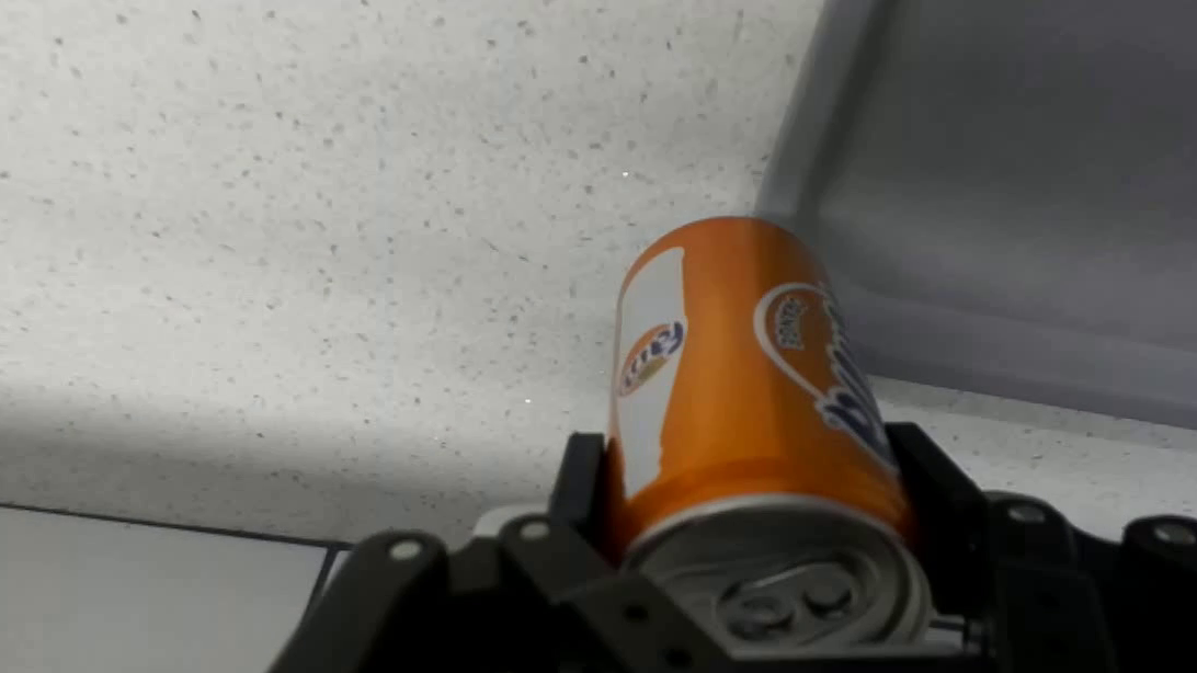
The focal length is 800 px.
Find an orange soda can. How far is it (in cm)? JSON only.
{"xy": [759, 513], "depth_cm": 13.0}
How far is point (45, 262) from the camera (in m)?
0.274
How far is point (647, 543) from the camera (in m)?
0.134
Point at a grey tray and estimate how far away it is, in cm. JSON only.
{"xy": [1027, 182], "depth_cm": 22.7}
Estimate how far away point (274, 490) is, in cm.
34.9
